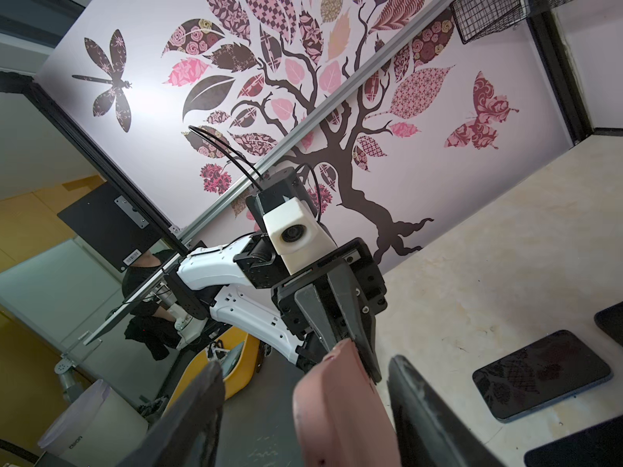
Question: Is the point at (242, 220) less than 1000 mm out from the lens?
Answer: Yes.

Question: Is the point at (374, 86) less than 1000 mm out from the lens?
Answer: Yes.

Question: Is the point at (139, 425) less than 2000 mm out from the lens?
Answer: Yes.

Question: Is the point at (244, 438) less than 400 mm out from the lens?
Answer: No.

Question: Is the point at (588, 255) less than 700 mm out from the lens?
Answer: Yes.

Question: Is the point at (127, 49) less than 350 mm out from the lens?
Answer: No.

